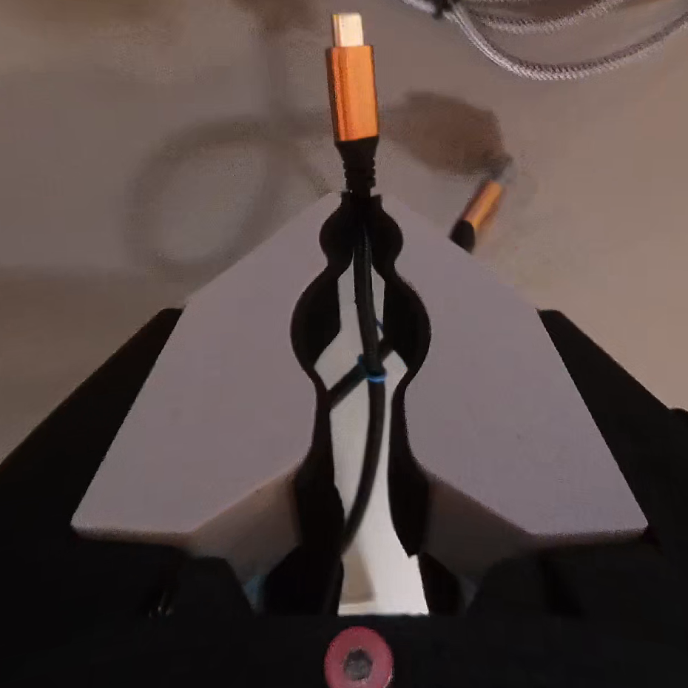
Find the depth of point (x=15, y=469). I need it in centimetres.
I'd say 7.6 centimetres.
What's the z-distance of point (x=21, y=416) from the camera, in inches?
I'd say 7.9 inches.
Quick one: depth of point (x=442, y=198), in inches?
Point (x=442, y=198) sits about 7.4 inches away.
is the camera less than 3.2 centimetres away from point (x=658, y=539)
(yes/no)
no
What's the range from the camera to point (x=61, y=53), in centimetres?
The depth is 14.8 centimetres.
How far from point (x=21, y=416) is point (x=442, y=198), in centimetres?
Around 15.2 centimetres, point to point.
